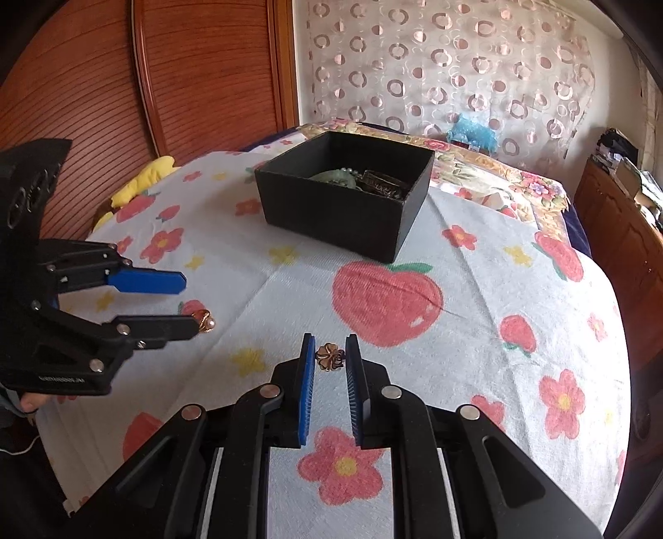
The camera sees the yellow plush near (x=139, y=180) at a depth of 46.8 centimeters.
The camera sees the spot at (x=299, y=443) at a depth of 6.5 centimeters.
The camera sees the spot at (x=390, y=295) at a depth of 17.3 centimeters.
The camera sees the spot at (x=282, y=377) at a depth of 8.8 centimeters.
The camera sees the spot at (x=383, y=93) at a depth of 154.7 centimeters.
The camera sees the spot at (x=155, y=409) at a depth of 11.7 centimeters.
